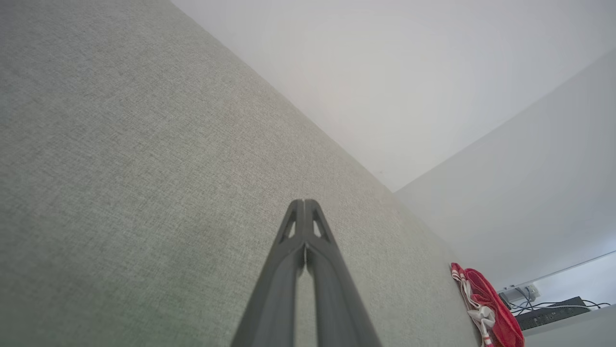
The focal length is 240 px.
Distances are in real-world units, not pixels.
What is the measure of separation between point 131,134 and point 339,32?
491 mm

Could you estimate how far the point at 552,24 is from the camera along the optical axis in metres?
0.46

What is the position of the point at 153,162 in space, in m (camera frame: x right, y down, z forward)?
(-0.118, -0.001, 0.179)

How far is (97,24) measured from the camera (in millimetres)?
225

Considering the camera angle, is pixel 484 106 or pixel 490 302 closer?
pixel 490 302

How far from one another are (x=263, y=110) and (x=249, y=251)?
0.21 m

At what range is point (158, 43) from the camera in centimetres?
26.8

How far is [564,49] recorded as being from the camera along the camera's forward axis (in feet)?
1.59

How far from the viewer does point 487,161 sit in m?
0.67

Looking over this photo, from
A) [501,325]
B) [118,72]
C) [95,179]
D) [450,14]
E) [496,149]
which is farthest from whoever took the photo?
[496,149]

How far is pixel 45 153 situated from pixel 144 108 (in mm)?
79

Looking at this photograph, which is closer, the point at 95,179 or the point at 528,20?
the point at 95,179

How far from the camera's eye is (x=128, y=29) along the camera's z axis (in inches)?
9.85

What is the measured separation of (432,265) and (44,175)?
19.86 inches

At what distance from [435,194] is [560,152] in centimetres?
34.3

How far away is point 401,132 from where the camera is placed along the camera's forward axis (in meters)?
0.65

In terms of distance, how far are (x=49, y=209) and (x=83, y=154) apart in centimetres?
4.1

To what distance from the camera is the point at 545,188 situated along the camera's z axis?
68.8 cm

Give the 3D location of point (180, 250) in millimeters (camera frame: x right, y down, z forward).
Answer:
(-86, 59, 157)

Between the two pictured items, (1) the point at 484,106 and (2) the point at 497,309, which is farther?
(1) the point at 484,106

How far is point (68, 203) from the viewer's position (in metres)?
0.13

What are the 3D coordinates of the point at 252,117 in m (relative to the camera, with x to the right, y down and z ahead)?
(-0.069, -0.058, 0.299)

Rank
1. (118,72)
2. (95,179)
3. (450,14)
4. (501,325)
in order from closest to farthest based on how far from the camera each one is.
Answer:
(95,179) < (118,72) < (501,325) < (450,14)
